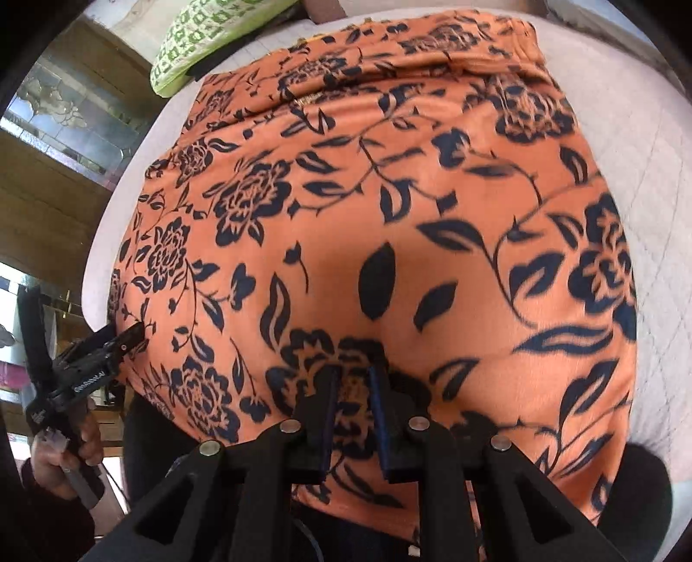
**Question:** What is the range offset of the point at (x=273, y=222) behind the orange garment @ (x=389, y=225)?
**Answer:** 26 mm

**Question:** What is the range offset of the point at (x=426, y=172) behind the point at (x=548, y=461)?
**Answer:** 45 mm

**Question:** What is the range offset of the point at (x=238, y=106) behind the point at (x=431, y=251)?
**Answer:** 101 mm

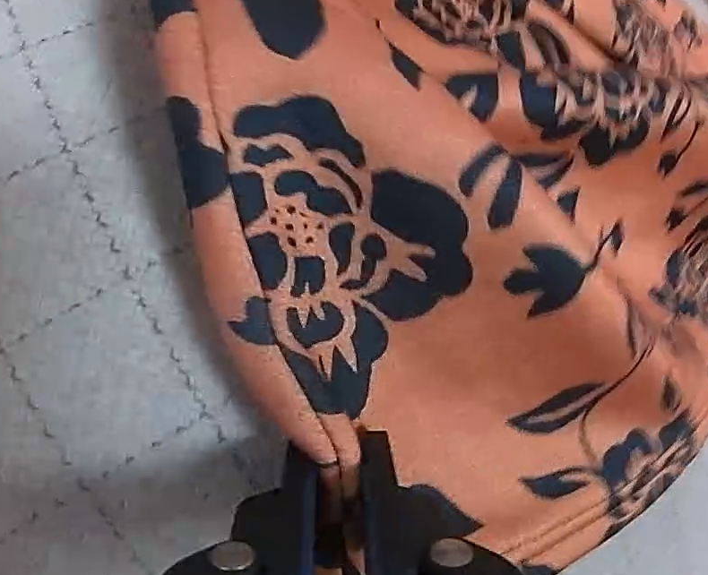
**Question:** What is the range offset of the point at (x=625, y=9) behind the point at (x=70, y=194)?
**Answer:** 150 mm

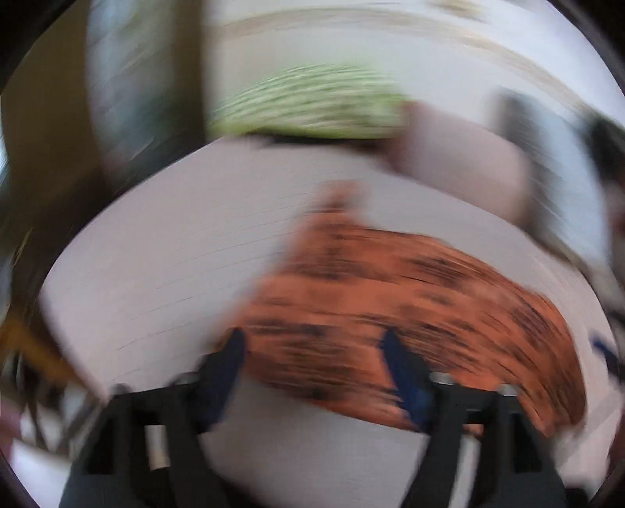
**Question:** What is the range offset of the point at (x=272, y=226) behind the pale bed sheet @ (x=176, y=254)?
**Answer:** 57 mm

